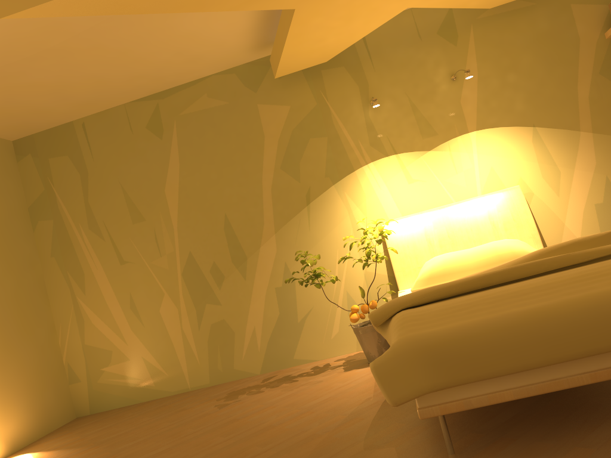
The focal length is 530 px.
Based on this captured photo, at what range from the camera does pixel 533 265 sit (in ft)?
7.66

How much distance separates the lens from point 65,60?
11.2 feet

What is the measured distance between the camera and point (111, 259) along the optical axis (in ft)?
14.3

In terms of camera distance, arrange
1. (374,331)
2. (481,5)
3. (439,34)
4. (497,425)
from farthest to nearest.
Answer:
(439,34)
(481,5)
(374,331)
(497,425)

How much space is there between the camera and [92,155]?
4.40 meters

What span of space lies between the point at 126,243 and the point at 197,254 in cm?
61

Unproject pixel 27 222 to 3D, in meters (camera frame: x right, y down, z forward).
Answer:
(-2.33, -0.05, 4.43)

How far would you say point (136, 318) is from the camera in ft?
14.1

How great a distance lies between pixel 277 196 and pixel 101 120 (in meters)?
1.63

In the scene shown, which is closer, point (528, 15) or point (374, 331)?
point (374, 331)

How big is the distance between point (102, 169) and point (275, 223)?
1.53 meters

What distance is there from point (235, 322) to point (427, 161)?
1.93 meters

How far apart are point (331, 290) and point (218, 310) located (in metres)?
0.92

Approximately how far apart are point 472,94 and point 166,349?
10.1 feet

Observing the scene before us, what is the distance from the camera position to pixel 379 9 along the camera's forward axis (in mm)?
3303

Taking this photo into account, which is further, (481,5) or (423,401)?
(481,5)

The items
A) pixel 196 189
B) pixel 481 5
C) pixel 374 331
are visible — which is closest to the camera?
pixel 374 331

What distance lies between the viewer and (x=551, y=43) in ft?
12.5

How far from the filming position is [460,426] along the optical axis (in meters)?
1.99

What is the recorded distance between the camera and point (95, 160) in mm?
4392

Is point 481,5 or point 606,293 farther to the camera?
point 481,5

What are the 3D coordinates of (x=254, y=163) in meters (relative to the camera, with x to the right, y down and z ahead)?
(-0.40, -0.51, 4.17)

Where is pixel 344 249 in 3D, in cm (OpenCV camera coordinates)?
(30, 16, 404)
